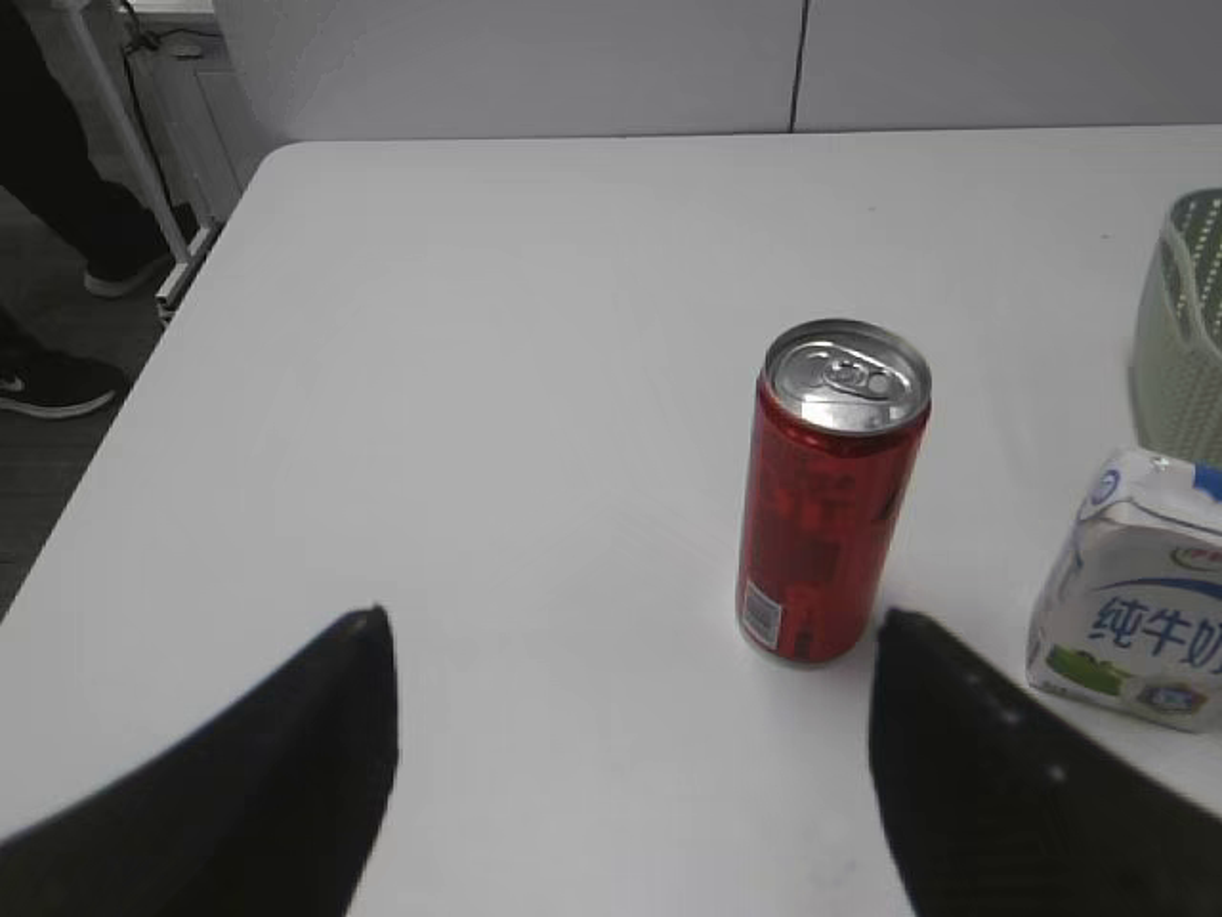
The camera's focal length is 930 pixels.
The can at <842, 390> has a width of 50 mm.
